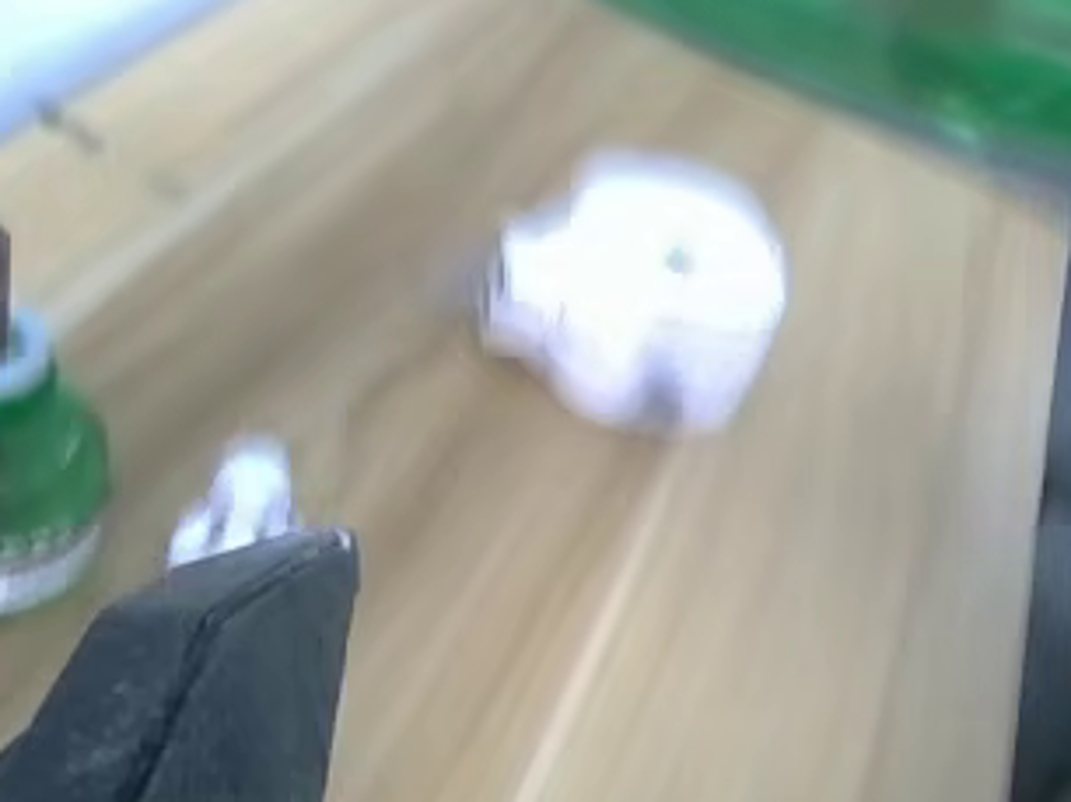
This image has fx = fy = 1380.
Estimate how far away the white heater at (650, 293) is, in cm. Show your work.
True span ~ 7.3 cm
Edge pixels: (503, 234), (772, 342)
Span in pixels = sqrt((772 - 503)**2 + (342 - 234)**2) = 290 px
Distance = focal length * true span / span in pixels = 1380 * 7.3 / 290 = 34.7 cm
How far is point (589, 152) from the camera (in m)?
0.453
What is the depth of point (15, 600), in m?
0.251
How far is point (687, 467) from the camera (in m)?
0.366
